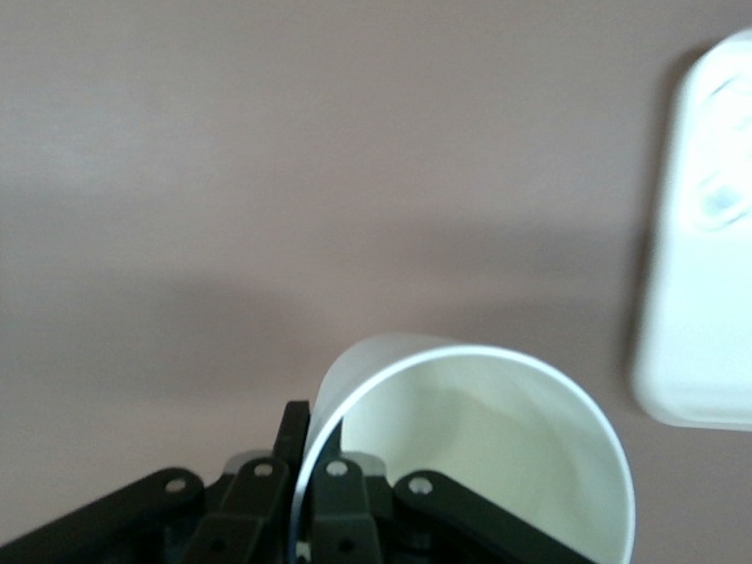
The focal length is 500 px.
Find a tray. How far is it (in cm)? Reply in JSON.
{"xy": [700, 293], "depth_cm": 29.6}
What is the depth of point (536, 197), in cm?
29.0
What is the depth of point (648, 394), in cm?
29.8
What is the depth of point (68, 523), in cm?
9.8
